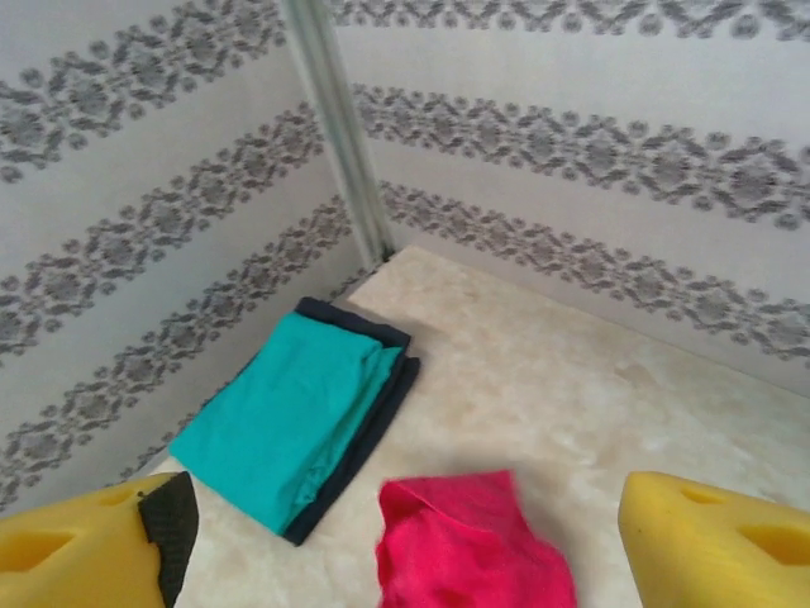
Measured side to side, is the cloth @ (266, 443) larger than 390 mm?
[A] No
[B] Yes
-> [A]
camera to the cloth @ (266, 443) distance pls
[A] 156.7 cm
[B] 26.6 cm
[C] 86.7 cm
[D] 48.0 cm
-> [D]
